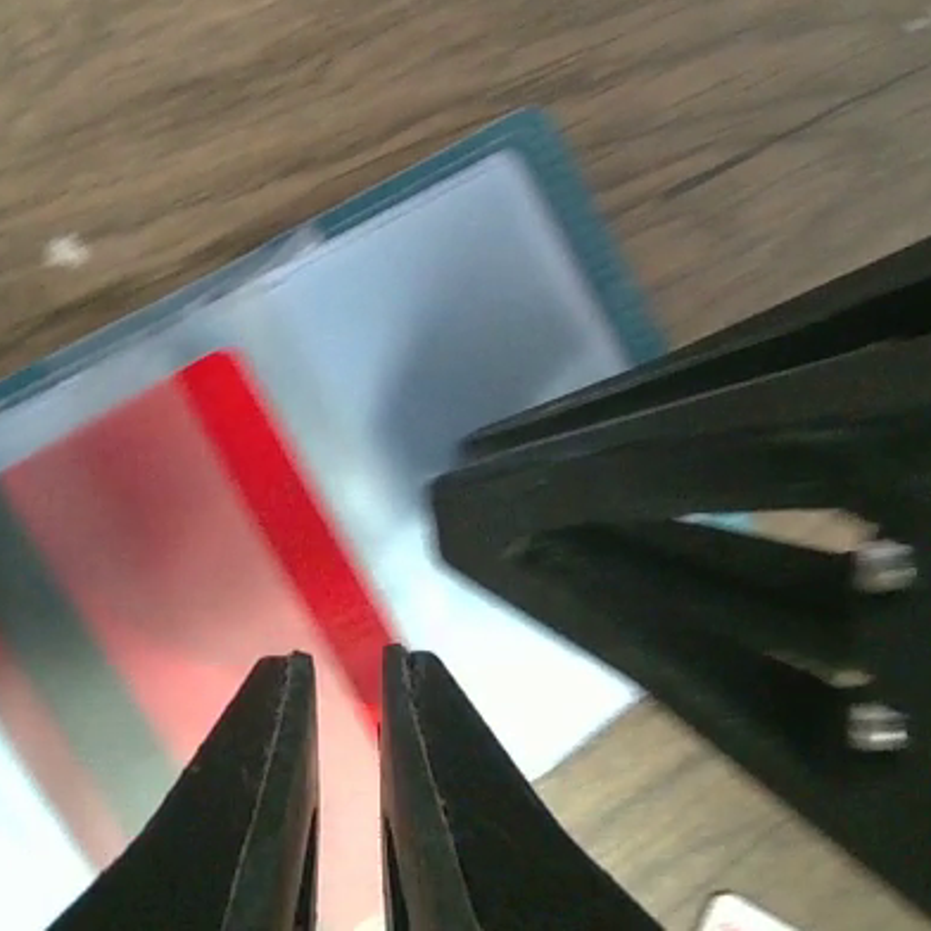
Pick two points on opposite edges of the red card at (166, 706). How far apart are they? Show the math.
Real size ≈ 5.8 cm
Edge pixels: (36, 781), (370, 590)
Size in pixels = √((370 − 36)² + (781 − 590)²) = 385 px
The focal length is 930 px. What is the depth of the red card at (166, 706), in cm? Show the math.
Depth = focal length × real size ÷ size in pixels = 930 × 5.8 ÷ 385 = 14.0 cm
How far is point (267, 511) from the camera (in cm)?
14.3
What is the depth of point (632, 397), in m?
0.135
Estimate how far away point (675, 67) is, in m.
0.189
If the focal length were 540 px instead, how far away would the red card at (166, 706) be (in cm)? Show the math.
Depth = focal length × real size ÷ size in pixels = 540 × 5.8 ÷ 385 = 8.1 cm
